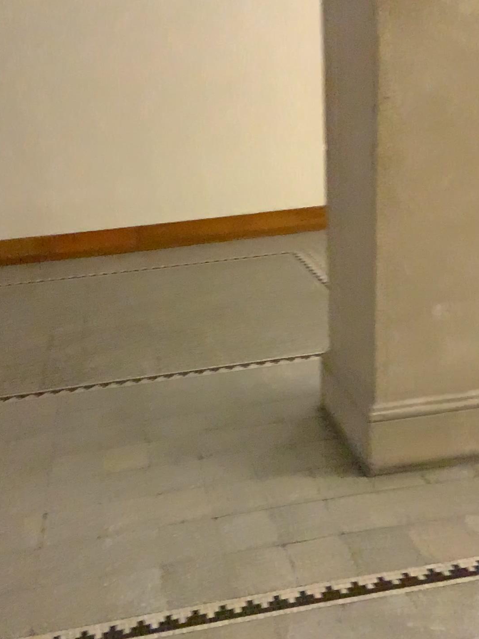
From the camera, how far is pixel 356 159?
2.43 meters

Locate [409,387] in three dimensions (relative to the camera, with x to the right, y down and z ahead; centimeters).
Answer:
(63, 25, 264)

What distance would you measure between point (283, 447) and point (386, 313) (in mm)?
765

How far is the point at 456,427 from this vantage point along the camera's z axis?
2687 millimetres

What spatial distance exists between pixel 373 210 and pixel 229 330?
194 centimetres

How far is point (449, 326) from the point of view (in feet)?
8.47

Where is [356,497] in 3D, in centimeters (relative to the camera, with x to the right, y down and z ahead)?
(42, 64, 256)

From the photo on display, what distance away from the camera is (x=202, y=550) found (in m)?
2.33

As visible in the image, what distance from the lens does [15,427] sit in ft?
10.6

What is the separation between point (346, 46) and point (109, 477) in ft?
5.94

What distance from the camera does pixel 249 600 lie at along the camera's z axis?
6.91ft

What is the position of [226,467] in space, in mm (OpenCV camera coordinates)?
(-53, 585, 2808)

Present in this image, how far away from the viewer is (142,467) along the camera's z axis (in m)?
2.85

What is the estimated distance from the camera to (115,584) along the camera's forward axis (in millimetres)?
2208

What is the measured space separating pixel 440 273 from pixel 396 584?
41.2 inches

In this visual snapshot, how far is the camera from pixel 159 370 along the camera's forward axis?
373 centimetres

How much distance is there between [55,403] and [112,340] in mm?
813
